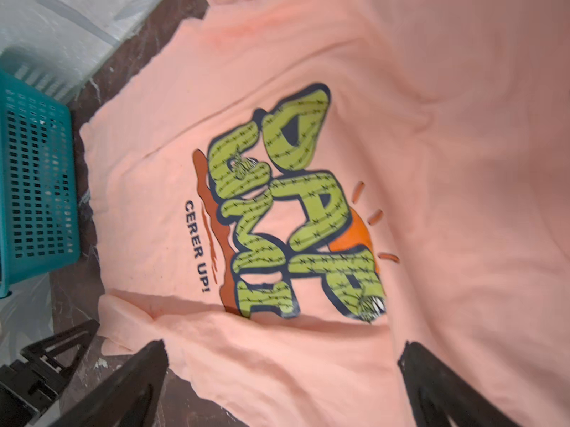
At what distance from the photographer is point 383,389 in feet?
0.606

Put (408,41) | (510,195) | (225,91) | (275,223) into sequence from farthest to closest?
1. (225,91)
2. (275,223)
3. (408,41)
4. (510,195)

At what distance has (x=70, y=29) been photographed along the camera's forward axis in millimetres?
380

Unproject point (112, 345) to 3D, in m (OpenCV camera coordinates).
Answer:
(-0.284, 0.203, 0.390)

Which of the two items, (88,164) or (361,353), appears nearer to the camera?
(361,353)

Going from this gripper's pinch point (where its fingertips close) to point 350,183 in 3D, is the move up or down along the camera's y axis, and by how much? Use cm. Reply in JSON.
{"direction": "up", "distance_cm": 7.3}

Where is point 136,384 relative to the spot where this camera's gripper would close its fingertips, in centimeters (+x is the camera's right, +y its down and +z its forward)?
(-4.4, -0.1, -1.9)

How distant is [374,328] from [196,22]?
358 millimetres

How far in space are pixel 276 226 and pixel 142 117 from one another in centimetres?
26.5

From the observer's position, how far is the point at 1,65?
41.9cm

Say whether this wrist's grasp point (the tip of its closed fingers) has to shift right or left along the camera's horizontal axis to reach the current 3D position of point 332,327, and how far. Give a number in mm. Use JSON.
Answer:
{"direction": "right", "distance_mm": 42}

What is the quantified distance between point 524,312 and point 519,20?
0.163m

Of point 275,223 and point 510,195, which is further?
point 275,223

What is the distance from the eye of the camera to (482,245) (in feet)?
0.509

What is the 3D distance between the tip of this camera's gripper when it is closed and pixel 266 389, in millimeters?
183

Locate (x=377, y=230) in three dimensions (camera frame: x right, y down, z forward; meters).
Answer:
(0.064, 0.011, 0.168)

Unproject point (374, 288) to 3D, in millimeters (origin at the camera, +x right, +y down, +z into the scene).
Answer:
(69, 54, 187)

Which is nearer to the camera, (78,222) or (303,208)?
(303,208)

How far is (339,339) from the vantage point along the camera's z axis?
0.660 feet

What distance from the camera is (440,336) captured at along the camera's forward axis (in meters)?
0.166

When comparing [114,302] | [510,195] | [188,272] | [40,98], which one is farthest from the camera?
[40,98]

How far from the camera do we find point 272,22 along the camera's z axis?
9.16 inches

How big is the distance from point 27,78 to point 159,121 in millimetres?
375

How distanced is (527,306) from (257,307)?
0.658 ft

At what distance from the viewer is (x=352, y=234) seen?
19.5 cm

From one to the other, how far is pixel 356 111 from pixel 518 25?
99mm

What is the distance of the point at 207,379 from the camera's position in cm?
27.5
